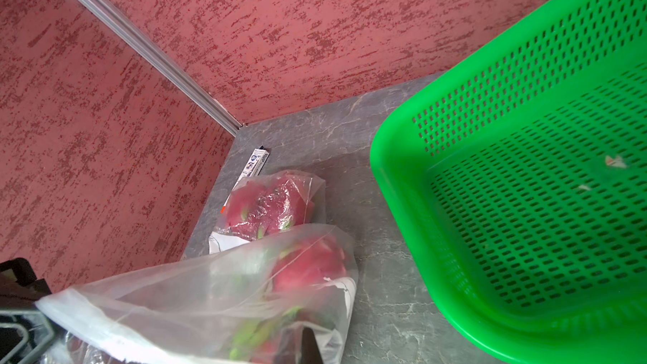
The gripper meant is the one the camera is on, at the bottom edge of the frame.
Q: what's the forward distance to the green basket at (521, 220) from the fingertips along the gripper's axis
A: 16.4 cm
Q: Which way must you shift to be aligned with the green basket: left or right?
A: Right
